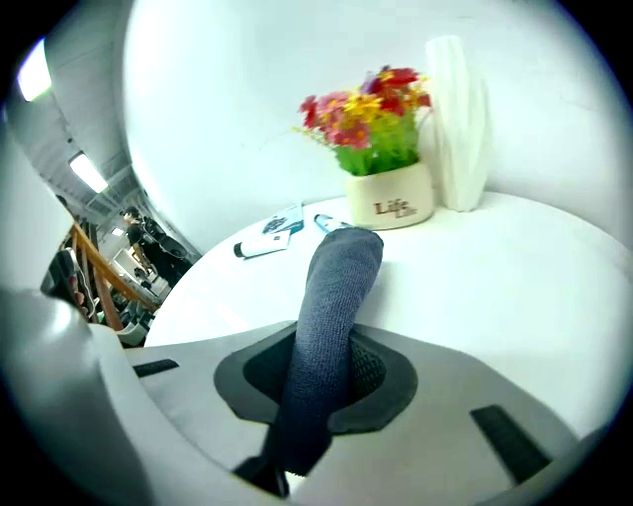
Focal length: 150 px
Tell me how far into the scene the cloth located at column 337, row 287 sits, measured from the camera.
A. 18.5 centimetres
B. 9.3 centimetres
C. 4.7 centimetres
B

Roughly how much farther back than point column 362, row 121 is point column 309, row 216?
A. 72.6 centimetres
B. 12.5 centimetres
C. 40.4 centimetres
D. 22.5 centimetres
D

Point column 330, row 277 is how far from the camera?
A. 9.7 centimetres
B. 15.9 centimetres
A

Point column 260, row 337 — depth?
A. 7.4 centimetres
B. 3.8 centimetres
A

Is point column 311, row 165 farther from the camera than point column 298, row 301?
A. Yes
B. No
A

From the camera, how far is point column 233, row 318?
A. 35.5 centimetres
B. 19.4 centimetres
B

